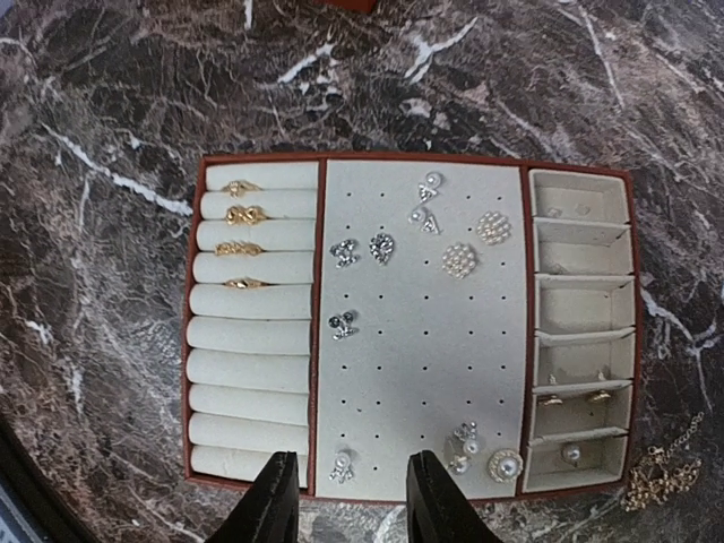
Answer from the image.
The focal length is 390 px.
Of pixel (506,53) and pixel (381,421), which sits deeper in the scene? Of pixel (506,53) and pixel (381,421), the one with the larger depth is pixel (506,53).
Pixel (68,281) and pixel (496,285): which of them is farther from the lens? As for pixel (68,281) and pixel (496,285), the farther away is pixel (68,281).
Pixel (381,421) to pixel (112,403), how far? Round it. In the real scene, pixel (381,421) and pixel (112,403) are separated by 15 centimeters, point to point.
What is the depth value of pixel (353,306)? Round it. From the viewpoint of this photo, pixel (353,306) is 16 centimeters away.
I need to know if pixel (317,50) is closer than 8 centimeters to the camera. no
Distance of pixel (112,403) from the lens? Round it. The distance from the camera to pixel (112,403) is 18 centimeters.
